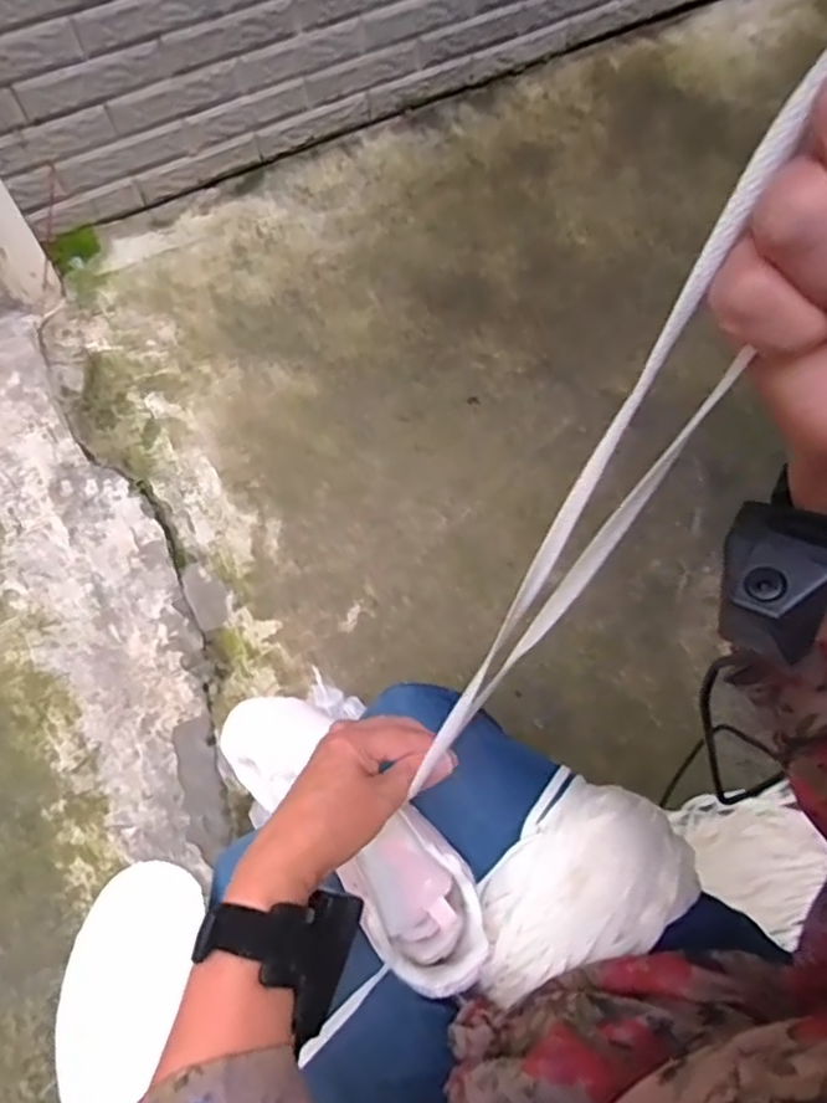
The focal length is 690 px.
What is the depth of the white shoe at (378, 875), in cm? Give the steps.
Edges: (254, 698), (469, 988)
Physical size across the line of sight ~ 29.7 cm
Size in pixels = sqrt((469 - 254)**2 + (988 - 698)**2) = 361 px
Depth = focal length * physical size / size in pixels = 690 * 29.7 / 361 = 56.8 cm
